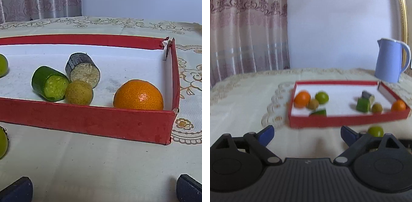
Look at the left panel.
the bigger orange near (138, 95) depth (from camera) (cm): 18.2
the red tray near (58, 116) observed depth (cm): 19.2
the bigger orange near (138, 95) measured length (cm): 4.1
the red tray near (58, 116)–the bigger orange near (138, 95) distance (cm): 6.9
